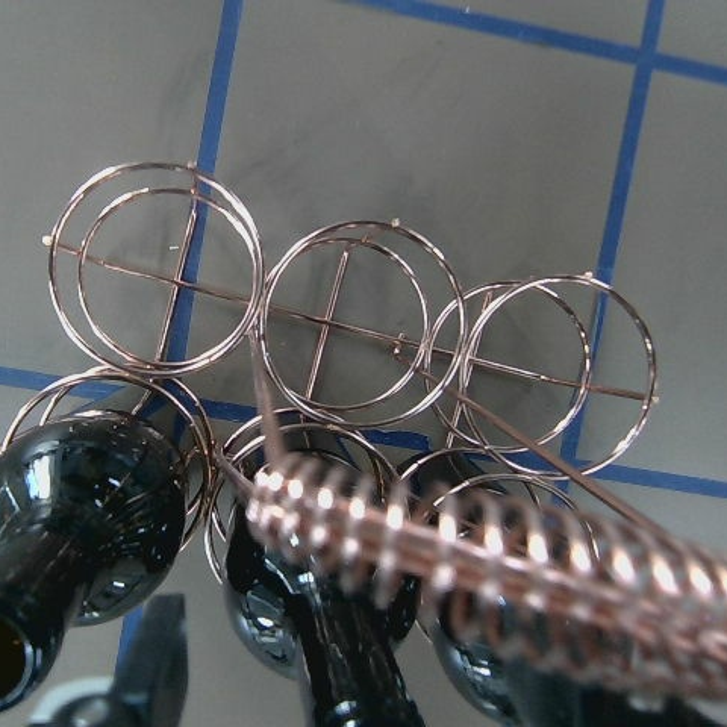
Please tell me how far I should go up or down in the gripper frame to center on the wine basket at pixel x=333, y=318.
2.4 inches up

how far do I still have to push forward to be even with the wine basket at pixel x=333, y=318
~9.6 inches

